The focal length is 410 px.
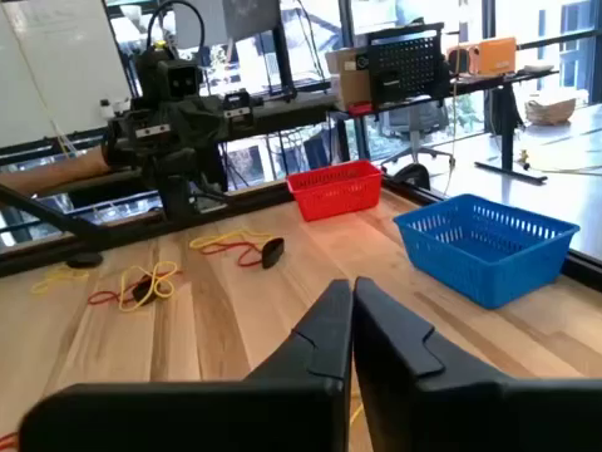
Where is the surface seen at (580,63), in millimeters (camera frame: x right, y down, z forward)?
(3091, -1799, 4359)

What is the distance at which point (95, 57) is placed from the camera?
9.004 ft

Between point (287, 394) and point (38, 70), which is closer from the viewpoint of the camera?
point (287, 394)

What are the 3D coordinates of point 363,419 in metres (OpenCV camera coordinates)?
(0.044, 0.137, 0.285)

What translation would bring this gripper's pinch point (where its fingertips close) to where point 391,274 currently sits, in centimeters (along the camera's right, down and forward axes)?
(8.9, 3.6, 35.2)

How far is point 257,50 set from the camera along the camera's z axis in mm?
3190

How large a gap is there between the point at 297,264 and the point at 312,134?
3.137 meters

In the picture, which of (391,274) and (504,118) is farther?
(504,118)

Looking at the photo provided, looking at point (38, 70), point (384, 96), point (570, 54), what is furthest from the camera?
point (570, 54)

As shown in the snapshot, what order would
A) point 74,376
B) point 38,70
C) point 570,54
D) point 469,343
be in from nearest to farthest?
point 469,343 → point 74,376 → point 38,70 → point 570,54

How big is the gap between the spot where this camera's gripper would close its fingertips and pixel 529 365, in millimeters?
263

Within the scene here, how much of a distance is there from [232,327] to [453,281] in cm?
22.9

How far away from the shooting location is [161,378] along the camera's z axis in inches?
14.48

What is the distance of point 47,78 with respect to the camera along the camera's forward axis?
270.9cm

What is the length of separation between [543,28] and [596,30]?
26.56 inches

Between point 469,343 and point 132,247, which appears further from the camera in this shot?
point 132,247

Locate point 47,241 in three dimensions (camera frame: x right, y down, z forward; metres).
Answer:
(-0.466, 0.029, 0.761)

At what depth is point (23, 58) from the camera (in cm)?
264.0

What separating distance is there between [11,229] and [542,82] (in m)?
5.095

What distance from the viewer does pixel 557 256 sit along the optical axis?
36.5cm

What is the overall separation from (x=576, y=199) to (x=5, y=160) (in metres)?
3.775

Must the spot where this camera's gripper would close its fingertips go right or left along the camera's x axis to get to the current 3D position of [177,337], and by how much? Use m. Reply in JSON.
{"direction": "left", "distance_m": 0.142}

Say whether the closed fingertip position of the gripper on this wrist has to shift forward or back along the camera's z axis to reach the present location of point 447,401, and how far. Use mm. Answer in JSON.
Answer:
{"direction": "back", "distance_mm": 62}

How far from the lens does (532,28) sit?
4126mm

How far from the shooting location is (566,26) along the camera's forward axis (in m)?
4.221

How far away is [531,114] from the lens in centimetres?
402.0

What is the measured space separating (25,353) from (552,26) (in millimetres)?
5267
